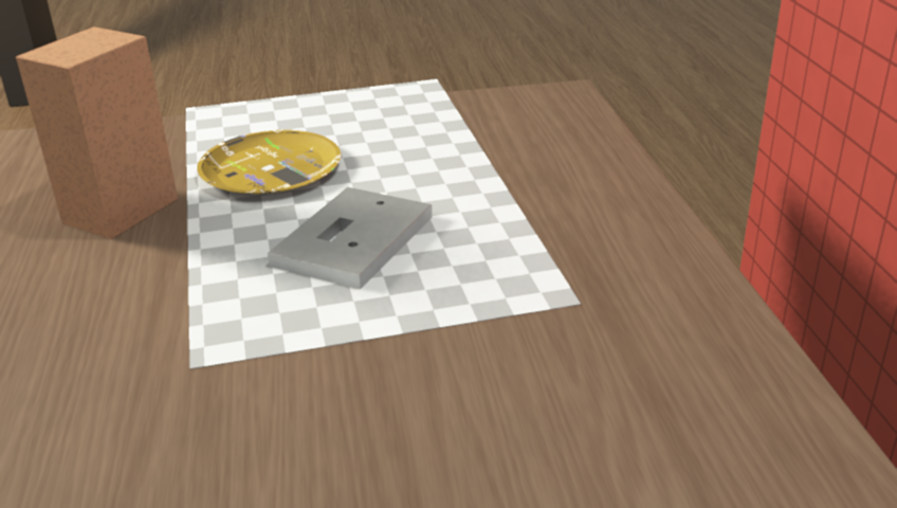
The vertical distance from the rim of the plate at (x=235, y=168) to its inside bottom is 0.8 cm.
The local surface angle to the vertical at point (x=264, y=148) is 88 deg.
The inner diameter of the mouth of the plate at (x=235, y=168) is 12.5 cm.
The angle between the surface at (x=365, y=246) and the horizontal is 0 deg.
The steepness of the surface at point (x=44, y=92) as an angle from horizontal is 90 deg.
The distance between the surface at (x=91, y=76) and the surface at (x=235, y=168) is 18.5 cm.
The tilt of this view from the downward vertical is 59 deg.
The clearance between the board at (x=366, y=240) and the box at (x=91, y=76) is 14.2 cm.
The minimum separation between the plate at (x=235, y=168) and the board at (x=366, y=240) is 3.5 cm.
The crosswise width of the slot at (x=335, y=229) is 1.4 cm.
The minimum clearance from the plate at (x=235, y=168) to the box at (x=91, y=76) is 2.6 cm.
